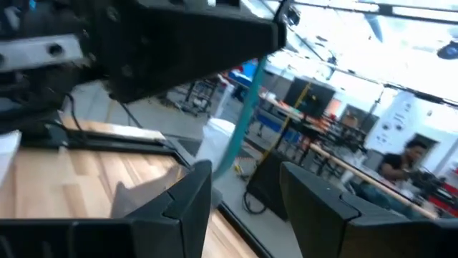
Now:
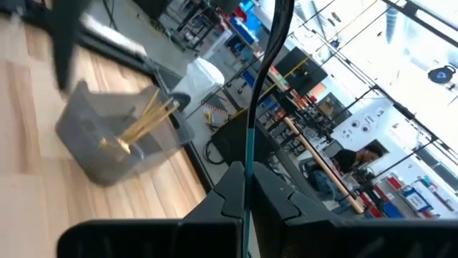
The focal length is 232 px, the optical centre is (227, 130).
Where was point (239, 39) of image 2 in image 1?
[242, 88]
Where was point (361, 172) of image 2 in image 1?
[414, 174]
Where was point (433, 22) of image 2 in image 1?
[413, 12]
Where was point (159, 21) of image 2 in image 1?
[167, 99]
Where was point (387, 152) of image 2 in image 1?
[435, 142]
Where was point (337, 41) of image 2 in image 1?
[333, 57]
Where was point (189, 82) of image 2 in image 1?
[209, 143]
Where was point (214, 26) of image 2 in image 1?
[216, 85]
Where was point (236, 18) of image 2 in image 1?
[233, 71]
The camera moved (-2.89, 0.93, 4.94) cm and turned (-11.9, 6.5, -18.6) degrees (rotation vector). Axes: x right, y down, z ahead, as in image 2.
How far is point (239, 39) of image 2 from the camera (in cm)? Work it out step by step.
Same point in image 1: (242, 88)
Lens distortion: small
Corrected for the turn = (242, 88) rotated by (11.9, -6.5, 18.6) degrees = (238, 40)
Parallax in x = 238 - 239 = -1 px, too small to triangulate
Estimated depth ≈ 506.1 cm
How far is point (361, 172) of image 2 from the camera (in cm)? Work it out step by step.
Same point in image 1: (414, 174)
Lens distortion: small
Corrected for the turn = (414, 174) rotated by (11.9, -6.5, 18.6) degrees = (355, 171)
Parallax in x = 355 - 361 = -6 px, too small to triangulate
Estimated depth ≈ 256.2 cm
